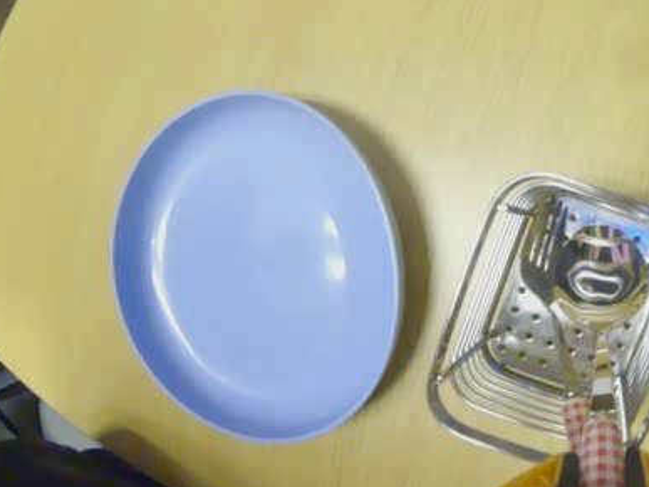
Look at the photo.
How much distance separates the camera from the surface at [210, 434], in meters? The camera is 0.374 meters from the surface at [210, 434].
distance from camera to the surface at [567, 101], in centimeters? It's roughly 25.1 centimeters from the lens.
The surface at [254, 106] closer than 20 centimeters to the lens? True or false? false
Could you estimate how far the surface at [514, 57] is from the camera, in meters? Around 0.265 meters.
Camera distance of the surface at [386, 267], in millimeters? Around 282 millimeters.
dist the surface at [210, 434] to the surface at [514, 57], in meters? About 0.340 meters apart.
